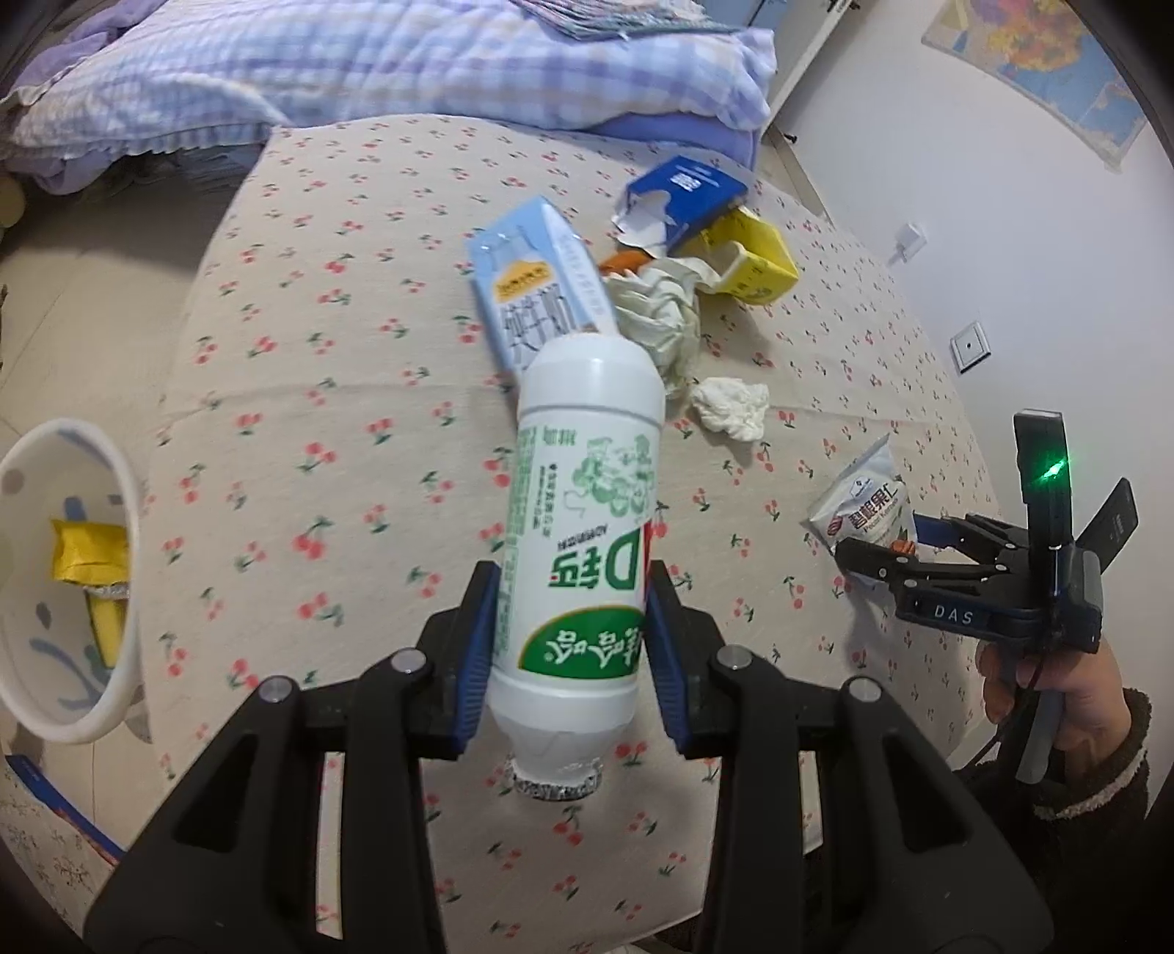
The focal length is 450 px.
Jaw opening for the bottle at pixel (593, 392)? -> About 31 millimetres across.
